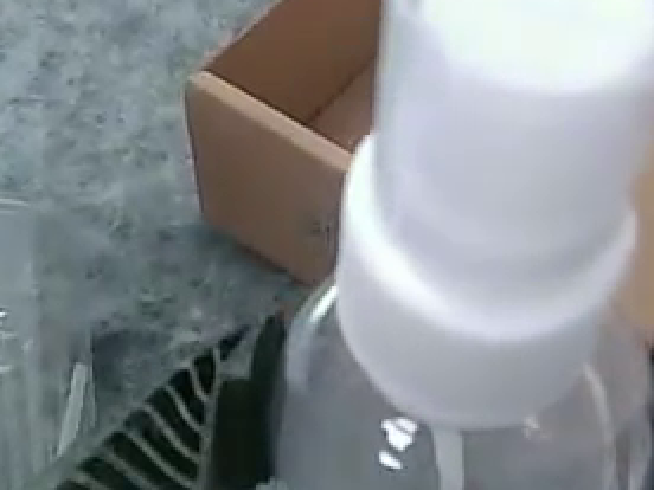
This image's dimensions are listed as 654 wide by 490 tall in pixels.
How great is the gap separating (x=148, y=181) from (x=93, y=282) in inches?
1.29

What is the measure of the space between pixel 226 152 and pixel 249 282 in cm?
3.8

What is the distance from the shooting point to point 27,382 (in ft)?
0.825

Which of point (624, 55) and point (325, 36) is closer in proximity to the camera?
point (624, 55)

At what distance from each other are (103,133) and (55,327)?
0.198 feet

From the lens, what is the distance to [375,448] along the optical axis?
4.45 inches

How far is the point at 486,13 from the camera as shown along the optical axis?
69mm

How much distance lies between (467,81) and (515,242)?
0.016 m

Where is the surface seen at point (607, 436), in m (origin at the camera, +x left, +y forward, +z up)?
(-0.030, 0.113, -0.020)

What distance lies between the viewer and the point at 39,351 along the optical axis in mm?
256

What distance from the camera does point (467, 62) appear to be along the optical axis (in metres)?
0.069

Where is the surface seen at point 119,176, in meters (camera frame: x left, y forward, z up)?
(0.054, 0.286, 0.018)

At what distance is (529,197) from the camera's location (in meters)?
0.077

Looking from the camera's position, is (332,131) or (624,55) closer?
(624,55)

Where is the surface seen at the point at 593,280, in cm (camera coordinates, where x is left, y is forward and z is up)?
(-2.2, 8.8, -0.3)

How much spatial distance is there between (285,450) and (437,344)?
1.41 inches

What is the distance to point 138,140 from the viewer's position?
0.293m

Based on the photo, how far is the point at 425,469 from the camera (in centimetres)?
11.2

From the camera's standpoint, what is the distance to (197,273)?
0.268 meters
